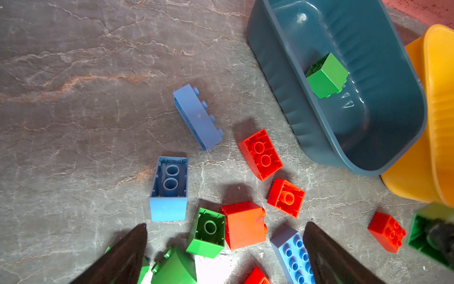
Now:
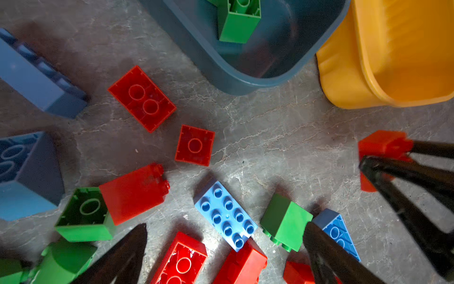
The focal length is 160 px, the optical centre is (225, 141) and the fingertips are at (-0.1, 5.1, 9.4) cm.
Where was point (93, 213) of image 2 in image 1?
[213, 234]
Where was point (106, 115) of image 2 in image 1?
[225, 154]
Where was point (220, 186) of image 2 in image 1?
[300, 238]
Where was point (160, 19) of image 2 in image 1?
[279, 95]
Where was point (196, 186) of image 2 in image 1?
[274, 230]
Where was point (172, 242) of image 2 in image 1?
[249, 274]
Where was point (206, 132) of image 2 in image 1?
[299, 190]
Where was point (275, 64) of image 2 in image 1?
[348, 146]
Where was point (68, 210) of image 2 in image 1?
[198, 226]
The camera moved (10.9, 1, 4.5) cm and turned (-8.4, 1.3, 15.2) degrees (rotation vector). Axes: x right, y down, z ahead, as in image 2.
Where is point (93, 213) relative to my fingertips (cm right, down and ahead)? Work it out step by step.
In image 1: (213, 234)
Lens distortion: small
Corrected for the turn = (213, 234) rotated by (8.4, -1.3, -15.2) degrees = (230, 205)
Disparity in x = 230 - 93 = 137 px
Pixels from centre = 230 - 225 = 5 px
Depth = (focal length * move right - pixels from centre * move ahead) / disparity = (160 * 10.9 - 5 * 4.5) / 137 = (1744 - 22.5) / 137 = 1721.5 / 137 = 12.6 cm
Right of the camera ~ -10.4 cm
Down from the camera ~ 5.4 cm
Offset = (right, down, depth) - fingertips = (-10.4, 5.4, 12.6) - (-0.1, 5.1, 9.4) = (-10.3, 0.3, 3.2) cm
Between the fingers? no
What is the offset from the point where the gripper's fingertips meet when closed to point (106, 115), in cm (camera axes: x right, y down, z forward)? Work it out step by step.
In image 1: (225, 154)
Lens distortion: small
Corrected for the turn = (225, 154) rotated by (8.4, -1.3, -15.2) degrees = (222, 131)
Disparity in x = 222 - 106 = 116 px
Pixels from centre = 222 - 225 = -3 px
Depth = (focal length * move right - pixels from centre * move ahead) / disparity = (160 * 10.9 - (-3) * 4.5) / 116 = (1744 - (-13.5)) / 116 = 1757.5 / 116 = 15.2 cm
Right of the camera ~ -11.3 cm
Down from the camera ~ -2.3 cm
Offset = (right, down, depth) - fingertips = (-11.3, -2.3, 15.2) - (-0.1, 5.1, 9.4) = (-11.2, -7.4, 5.8) cm
Between the fingers? no
